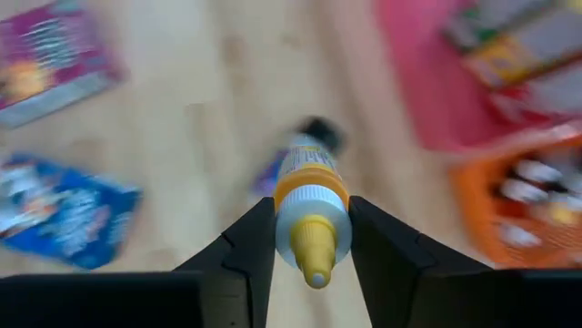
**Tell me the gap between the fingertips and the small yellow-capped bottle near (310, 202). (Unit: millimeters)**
13

